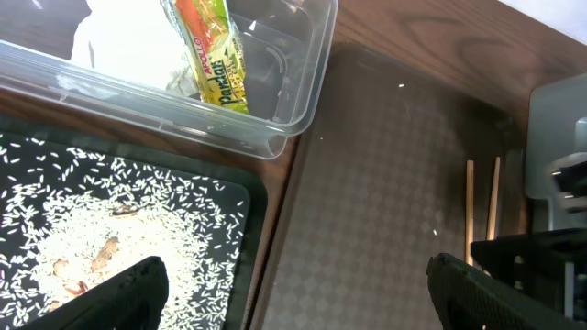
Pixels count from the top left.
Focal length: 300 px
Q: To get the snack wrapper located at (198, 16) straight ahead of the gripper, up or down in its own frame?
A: Move the gripper up.
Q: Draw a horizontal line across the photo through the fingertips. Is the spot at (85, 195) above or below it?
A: In the photo, the spot at (85, 195) is above the fingertips.
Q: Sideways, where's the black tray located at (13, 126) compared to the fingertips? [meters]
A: Looks like 0.238 meters to the left.
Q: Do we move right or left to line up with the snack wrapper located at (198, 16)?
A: Left!
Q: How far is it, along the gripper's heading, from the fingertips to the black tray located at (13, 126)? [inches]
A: Still 6.5 inches.
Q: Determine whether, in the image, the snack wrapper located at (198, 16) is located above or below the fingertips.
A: In the image, the snack wrapper located at (198, 16) is above the fingertips.
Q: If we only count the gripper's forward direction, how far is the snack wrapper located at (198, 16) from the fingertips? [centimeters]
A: Approx. 21.5 centimeters.
